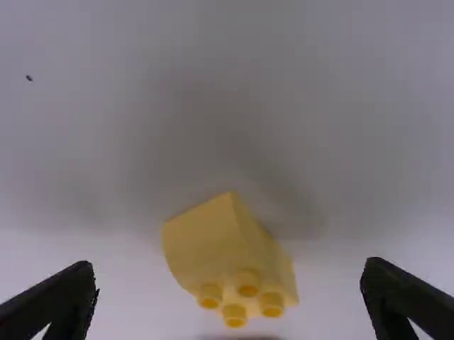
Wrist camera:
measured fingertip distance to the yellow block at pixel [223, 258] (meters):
0.008
